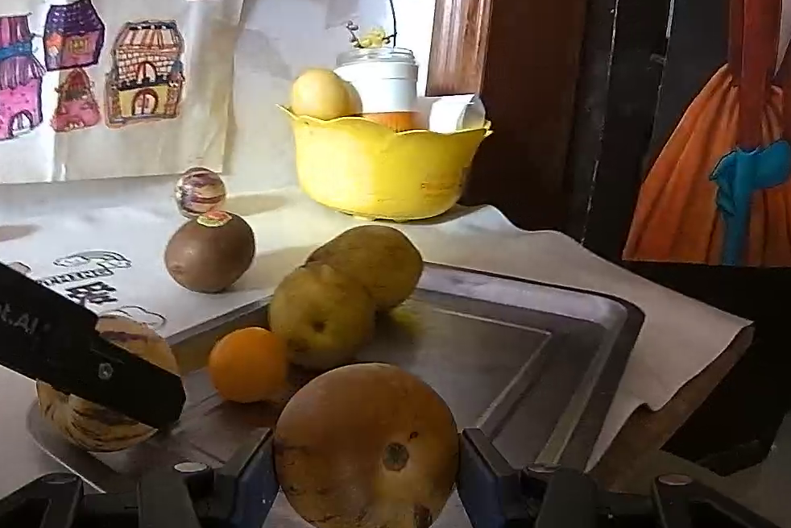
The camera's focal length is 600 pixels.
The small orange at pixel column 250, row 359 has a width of 1.4 inches.
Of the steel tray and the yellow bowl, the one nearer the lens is the steel tray.
